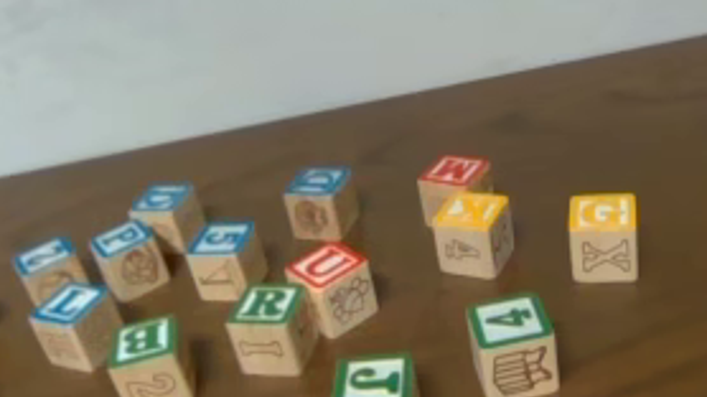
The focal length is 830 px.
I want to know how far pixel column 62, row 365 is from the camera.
The camera is 41.3cm from pixel column 62, row 365.

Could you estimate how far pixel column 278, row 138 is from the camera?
Depth: 60.6cm.

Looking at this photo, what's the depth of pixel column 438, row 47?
I'd say 61.4cm.

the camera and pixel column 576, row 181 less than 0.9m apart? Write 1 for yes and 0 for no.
1

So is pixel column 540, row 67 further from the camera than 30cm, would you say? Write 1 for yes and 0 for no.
1

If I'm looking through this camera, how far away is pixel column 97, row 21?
Roughly 59.2cm.

